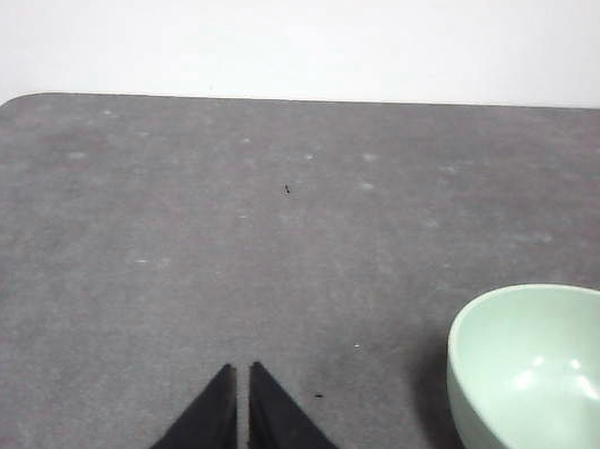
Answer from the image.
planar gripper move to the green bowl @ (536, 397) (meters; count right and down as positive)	0.15, 0.10
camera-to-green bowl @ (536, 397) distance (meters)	0.28
